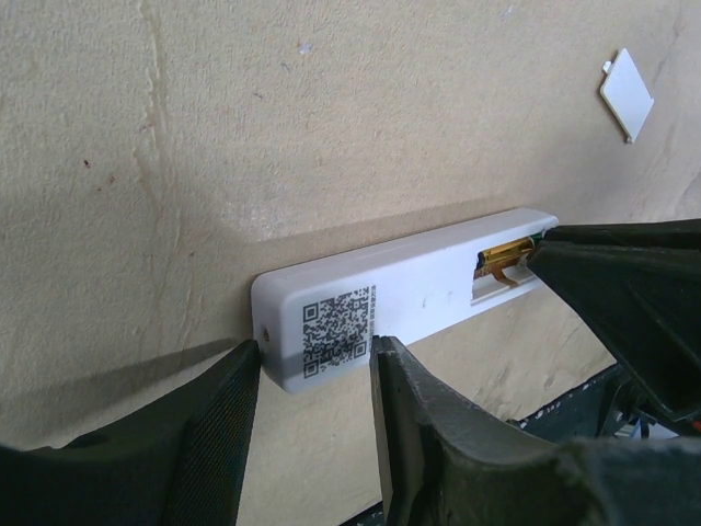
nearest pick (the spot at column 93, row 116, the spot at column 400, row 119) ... spot at column 93, row 116
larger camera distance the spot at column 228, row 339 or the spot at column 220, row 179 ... spot at column 228, row 339
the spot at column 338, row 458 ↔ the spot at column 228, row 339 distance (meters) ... 0.096
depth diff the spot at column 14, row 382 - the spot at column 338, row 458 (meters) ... -0.098
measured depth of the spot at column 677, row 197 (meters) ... 0.366
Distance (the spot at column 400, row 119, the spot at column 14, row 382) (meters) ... 0.138
